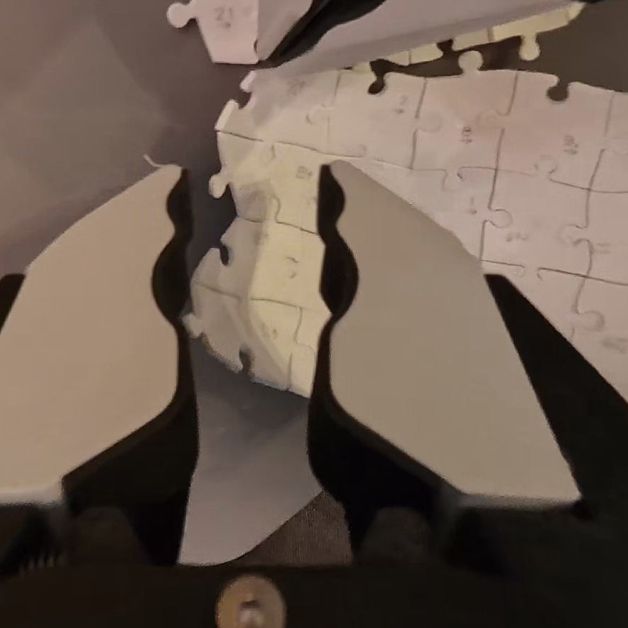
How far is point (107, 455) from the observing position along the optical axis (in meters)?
0.067

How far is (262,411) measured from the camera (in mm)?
214

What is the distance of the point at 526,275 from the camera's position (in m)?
0.162

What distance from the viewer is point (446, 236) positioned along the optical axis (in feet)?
0.340

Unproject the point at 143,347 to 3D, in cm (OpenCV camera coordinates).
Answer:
(-2.4, 0.4, 7.9)

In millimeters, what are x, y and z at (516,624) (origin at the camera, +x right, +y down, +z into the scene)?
(16, 25, 56)

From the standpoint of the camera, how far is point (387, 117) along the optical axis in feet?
0.512

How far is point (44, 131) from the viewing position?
13.6cm

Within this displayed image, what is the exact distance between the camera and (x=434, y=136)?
0.159 metres

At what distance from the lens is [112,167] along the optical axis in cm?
14.7

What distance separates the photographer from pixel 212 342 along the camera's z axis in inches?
5.88
